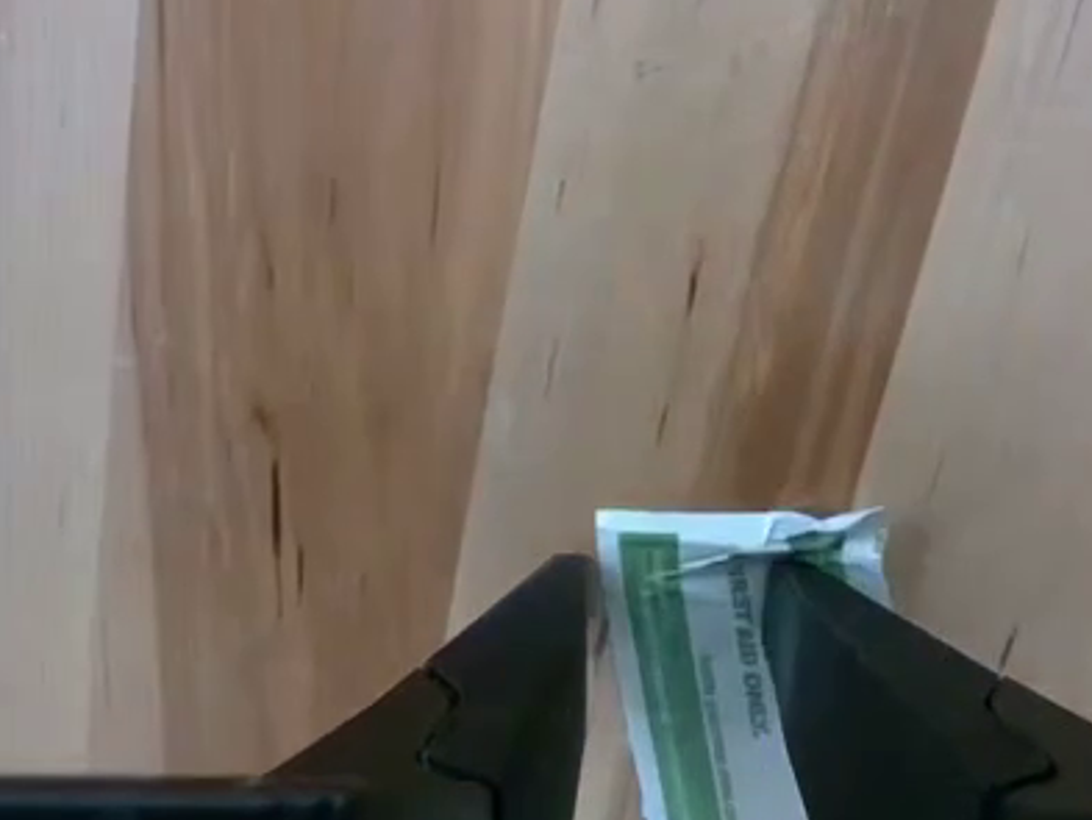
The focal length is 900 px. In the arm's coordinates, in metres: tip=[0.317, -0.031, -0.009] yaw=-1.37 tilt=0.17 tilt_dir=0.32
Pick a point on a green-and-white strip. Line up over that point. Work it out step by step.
Green-and-white strip: pixel (721, 715)
Spot straight below the gripper: (683, 614)
Error right in the picture ≈ 0.004 m
Error up in the picture ≈ -0.008 m
Picture right, in the arm's axes = (cos(yaw), sin(yaw)) = (cos(-1.37), sin(-1.37)) = (0.199, -0.980)
Picture up, in the arm's axes = (-sin(yaw), cos(yaw)) = (0.980, 0.199)
Move = error right × picture right + error up × picture up = 0.004 × (0.199, -0.980) + (-0.008) × (0.980, 0.199) = (-0.007, -0.006) m
Goal = tip + move = (0.317, -0.031) + (-0.007, -0.006) = (0.310, -0.037) m
Length of the move = √((-0.007)² + (-0.006)²) = 0.009 m
Lined up to begin with (within 0.02 m)? 0.009 < 0.02, so yes
